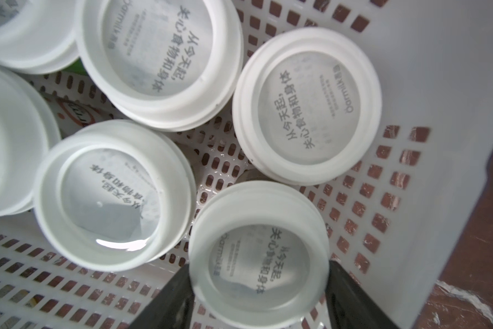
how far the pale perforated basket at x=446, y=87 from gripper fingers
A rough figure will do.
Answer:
0.11 m
